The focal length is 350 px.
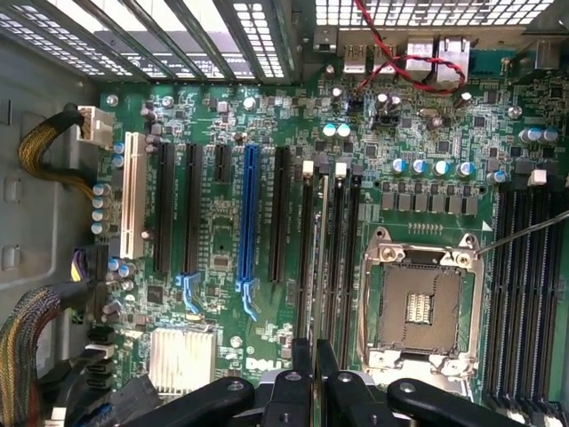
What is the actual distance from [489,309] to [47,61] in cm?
32.0

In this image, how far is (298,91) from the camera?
236 millimetres

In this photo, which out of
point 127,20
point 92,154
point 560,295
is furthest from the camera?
point 92,154

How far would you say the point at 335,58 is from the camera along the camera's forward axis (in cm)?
22.8

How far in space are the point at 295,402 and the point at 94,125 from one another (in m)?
0.22

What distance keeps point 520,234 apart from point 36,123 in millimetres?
282

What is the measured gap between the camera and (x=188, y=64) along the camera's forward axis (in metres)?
0.21

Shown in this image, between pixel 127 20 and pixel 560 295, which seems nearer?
pixel 127 20

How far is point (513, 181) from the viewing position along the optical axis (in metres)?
0.20

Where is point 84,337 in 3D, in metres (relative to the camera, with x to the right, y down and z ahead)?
(-0.145, 0.087, 0.252)

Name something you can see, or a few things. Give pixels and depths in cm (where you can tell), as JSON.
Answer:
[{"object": "processor socket", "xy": [417, 302], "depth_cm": 22.9}, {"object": "ram", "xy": [321, 257]}]

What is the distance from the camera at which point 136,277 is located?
253mm

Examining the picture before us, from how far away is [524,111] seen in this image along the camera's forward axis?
0.719ft

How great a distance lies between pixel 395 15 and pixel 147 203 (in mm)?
194

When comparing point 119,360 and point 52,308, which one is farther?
point 119,360

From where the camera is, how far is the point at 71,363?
0.25 meters

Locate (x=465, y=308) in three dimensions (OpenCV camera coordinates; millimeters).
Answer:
(118, 59, 226)

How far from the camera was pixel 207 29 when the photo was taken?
170 mm
